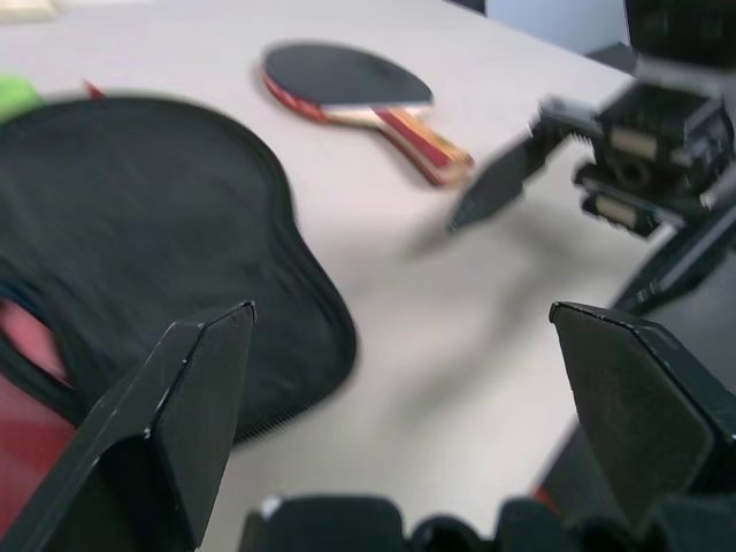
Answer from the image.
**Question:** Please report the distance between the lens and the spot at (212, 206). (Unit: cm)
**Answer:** Around 25.5 cm.

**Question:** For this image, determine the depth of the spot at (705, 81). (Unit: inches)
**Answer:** Around 6.7 in.

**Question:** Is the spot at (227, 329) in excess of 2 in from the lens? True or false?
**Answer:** True.

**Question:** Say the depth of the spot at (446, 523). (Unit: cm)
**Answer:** Around 5.5 cm.

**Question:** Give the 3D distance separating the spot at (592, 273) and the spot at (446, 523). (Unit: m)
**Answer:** Around 0.258 m.

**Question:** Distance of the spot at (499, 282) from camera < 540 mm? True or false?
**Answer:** True.

